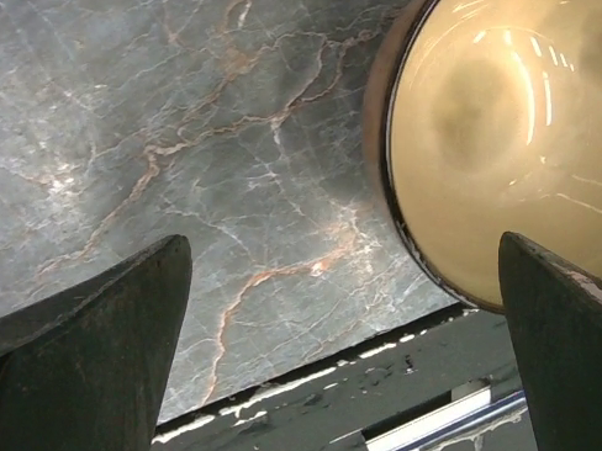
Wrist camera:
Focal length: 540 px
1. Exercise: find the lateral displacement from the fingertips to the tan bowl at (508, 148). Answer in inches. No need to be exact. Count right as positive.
3
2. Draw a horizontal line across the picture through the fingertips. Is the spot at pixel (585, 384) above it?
Nope
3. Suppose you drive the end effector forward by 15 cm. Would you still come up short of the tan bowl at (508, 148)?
Nope
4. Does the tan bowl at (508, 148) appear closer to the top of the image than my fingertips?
Yep
